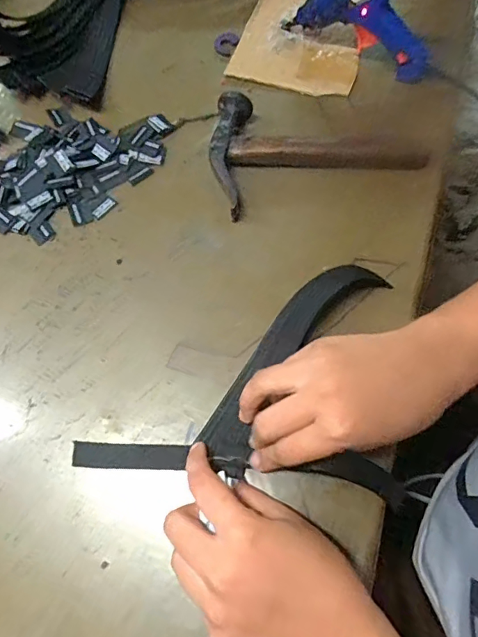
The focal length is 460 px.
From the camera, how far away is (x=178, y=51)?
0.496 metres

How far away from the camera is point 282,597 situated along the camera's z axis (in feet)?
0.802

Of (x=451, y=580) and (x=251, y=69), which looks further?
(x=251, y=69)

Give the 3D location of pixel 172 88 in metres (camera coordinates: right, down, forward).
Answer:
(-0.071, -0.243, 0.473)

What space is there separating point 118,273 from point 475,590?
0.337 meters

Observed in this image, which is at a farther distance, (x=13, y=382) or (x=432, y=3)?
(x=432, y=3)

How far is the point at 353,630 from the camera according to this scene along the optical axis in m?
0.245

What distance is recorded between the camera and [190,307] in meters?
0.370

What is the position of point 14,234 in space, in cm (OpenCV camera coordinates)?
(-19.7, -7.4, 40.1)

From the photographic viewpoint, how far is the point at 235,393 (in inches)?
13.45

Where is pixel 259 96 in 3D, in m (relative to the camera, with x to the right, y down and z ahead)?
(0.020, -0.221, 0.446)

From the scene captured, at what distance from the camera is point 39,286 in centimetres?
38.2

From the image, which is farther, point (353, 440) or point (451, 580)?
point (451, 580)

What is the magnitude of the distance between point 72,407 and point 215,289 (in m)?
0.139

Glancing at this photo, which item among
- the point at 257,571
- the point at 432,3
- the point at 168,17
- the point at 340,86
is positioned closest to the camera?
the point at 257,571

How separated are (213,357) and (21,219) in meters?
0.212

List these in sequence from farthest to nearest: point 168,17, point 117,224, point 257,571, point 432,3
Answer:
1. point 432,3
2. point 168,17
3. point 117,224
4. point 257,571

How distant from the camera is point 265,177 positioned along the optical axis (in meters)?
0.410

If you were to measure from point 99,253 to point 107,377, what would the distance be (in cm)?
11.0

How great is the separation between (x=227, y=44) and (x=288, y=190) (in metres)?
0.208

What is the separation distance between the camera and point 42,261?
0.391 m

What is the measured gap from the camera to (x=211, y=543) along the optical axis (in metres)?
0.256

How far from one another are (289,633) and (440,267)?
29.50 inches
